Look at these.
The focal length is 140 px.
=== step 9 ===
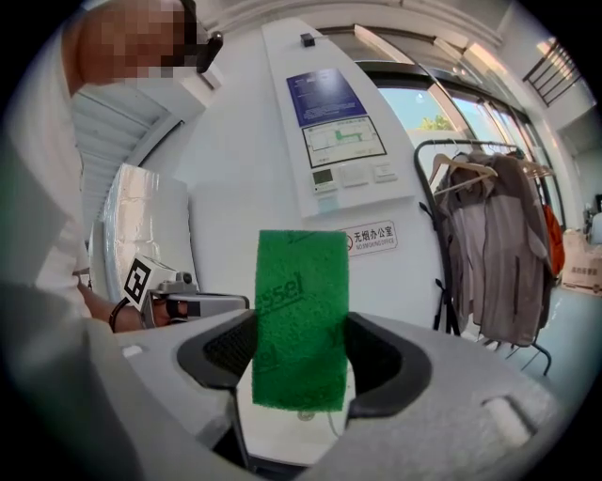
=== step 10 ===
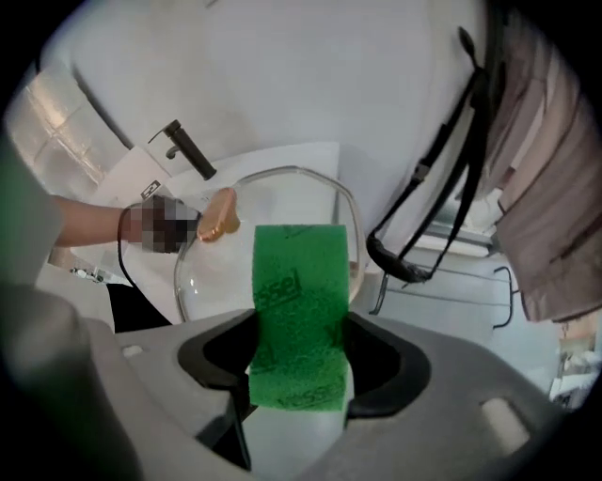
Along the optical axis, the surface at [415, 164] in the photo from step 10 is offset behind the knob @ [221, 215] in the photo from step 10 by 0.098 meters.
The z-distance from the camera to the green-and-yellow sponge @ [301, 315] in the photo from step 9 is 0.088 meters.
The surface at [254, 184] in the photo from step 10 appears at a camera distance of 0.263 meters.
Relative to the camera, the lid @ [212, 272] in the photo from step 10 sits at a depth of 0.197 meters.
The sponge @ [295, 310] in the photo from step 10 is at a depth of 0.086 meters.
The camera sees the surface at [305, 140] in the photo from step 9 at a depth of 0.523 meters.
